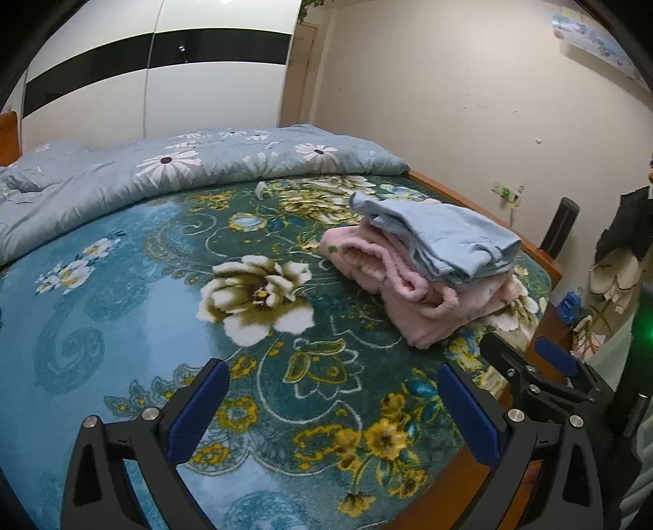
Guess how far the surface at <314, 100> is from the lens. roughly 276.0cm
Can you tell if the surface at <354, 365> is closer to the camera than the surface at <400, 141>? yes
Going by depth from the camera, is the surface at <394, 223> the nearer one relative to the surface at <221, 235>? yes
